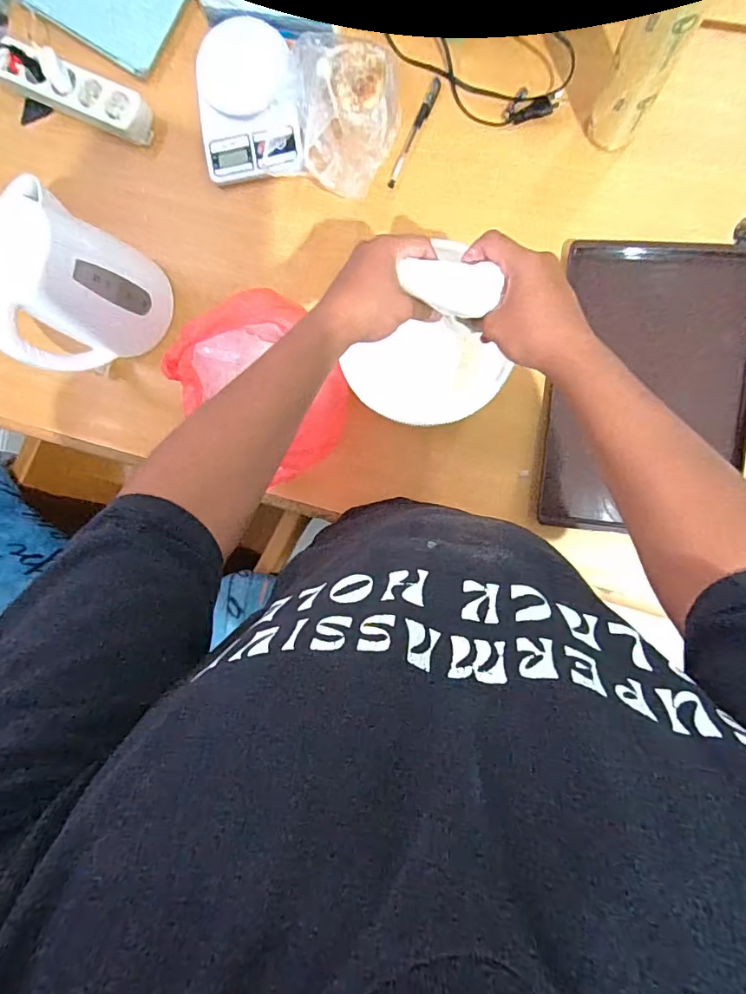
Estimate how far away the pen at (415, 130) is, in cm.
67.8
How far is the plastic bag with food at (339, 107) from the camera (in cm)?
65.5
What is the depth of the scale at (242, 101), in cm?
69.0
